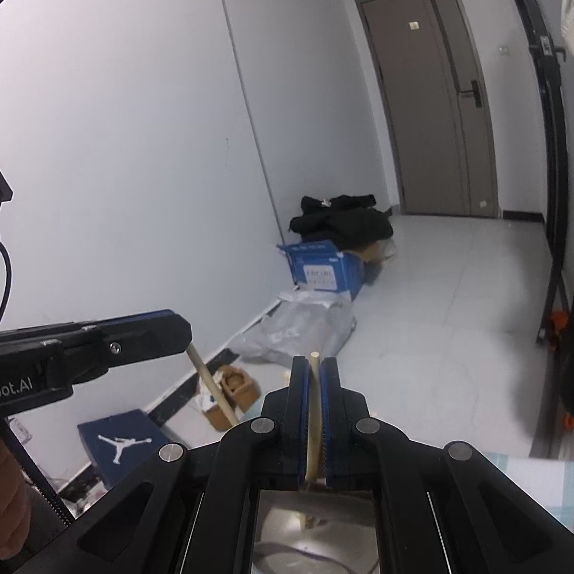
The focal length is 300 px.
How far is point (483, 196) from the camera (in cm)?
200.9
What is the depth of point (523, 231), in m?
1.73
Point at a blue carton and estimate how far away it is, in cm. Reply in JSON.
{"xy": [319, 266], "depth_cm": 137.1}
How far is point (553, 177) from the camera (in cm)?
138.3
